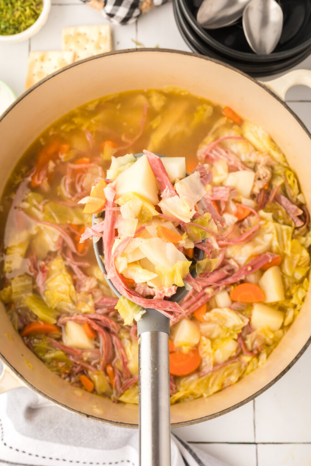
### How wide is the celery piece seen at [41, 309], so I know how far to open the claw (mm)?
12 millimeters

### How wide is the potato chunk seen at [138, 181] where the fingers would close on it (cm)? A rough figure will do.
3 centimeters

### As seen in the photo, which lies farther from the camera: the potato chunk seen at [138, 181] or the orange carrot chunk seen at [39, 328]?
the orange carrot chunk

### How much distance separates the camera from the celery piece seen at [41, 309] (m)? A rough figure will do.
0.50 meters

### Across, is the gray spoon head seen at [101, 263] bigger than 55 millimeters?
yes

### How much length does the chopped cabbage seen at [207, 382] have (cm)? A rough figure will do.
6 centimeters

